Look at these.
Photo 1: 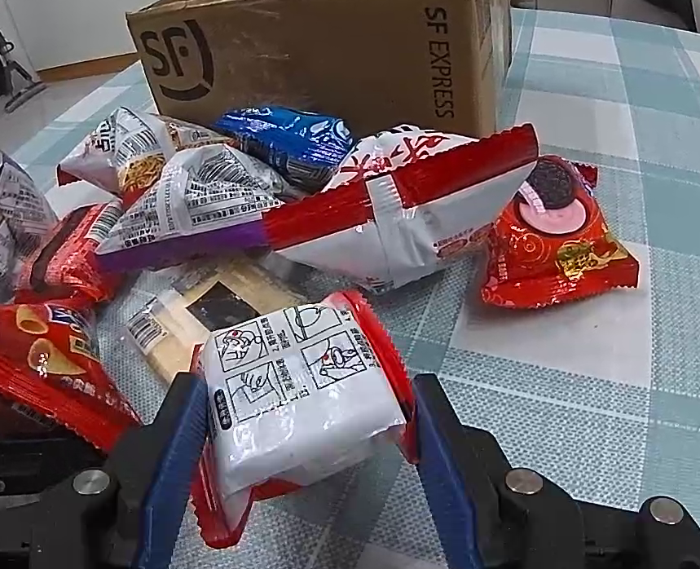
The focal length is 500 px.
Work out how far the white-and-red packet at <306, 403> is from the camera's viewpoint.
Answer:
11.0 centimeters, roughly.
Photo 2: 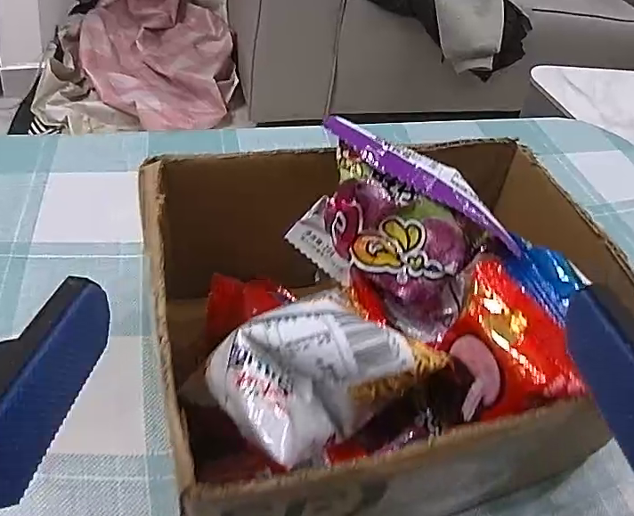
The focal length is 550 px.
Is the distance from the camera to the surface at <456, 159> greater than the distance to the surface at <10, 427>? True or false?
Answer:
True.
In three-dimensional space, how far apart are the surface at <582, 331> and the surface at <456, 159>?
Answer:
roughly 18.3 centimeters
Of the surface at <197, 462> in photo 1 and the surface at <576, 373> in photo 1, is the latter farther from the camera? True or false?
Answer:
True.
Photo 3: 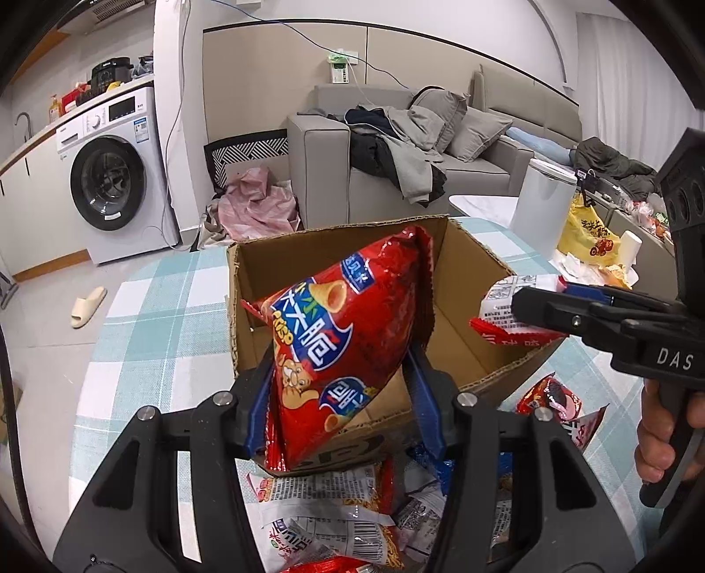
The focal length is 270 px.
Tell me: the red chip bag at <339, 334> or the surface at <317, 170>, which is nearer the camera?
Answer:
Going with the red chip bag at <339, 334>.
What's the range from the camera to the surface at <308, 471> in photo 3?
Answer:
Somewhere near 13.0 centimeters.
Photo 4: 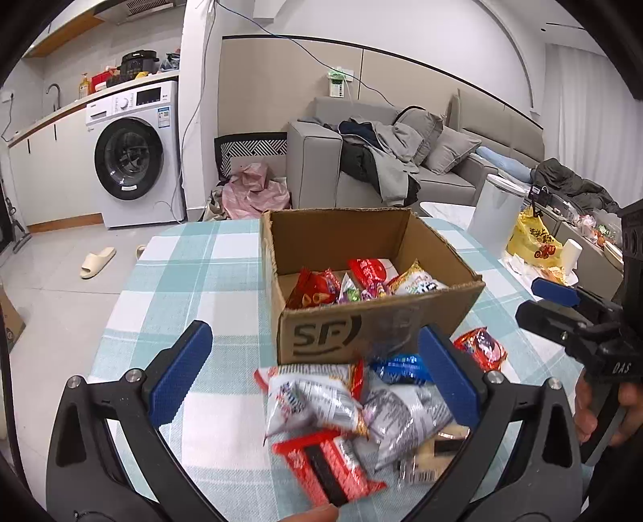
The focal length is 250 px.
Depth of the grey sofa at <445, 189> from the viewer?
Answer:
It's roughly 136.8 centimeters from the lens.
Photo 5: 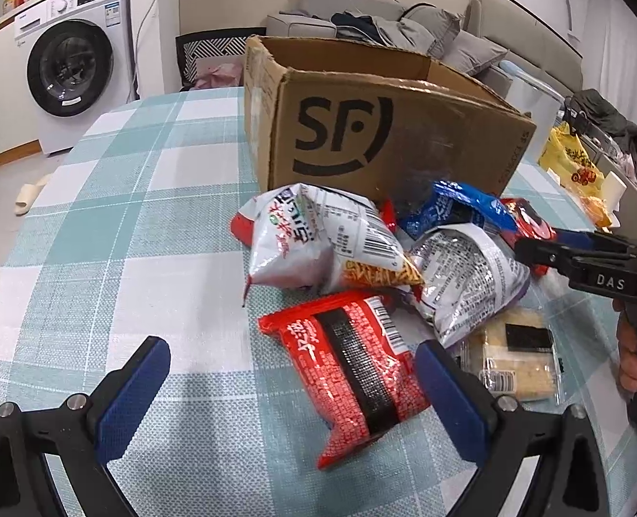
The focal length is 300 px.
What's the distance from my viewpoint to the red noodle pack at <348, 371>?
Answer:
It's roughly 11.8 centimeters from the lens.
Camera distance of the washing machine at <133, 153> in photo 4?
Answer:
I'd say 109.8 centimeters.
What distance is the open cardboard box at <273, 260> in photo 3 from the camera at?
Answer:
The depth is 22.4 centimeters.
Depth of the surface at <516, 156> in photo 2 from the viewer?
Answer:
It's about 28.2 centimeters away.
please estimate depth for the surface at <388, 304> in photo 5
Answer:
It's about 15.9 centimeters away.
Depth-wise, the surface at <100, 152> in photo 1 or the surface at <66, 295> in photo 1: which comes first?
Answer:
The surface at <66, 295> in photo 1 is the nearer one.
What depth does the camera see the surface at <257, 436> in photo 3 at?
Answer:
6.9 centimeters.
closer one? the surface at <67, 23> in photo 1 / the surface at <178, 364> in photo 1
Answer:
The closer one is the surface at <178, 364> in photo 1.
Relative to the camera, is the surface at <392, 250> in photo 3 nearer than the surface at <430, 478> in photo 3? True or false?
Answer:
True.
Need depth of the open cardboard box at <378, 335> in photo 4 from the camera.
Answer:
The open cardboard box at <378, 335> in photo 4 sits about 20.8 centimeters away.
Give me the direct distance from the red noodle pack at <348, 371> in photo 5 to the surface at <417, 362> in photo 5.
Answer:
It comes to 2.9 centimeters.
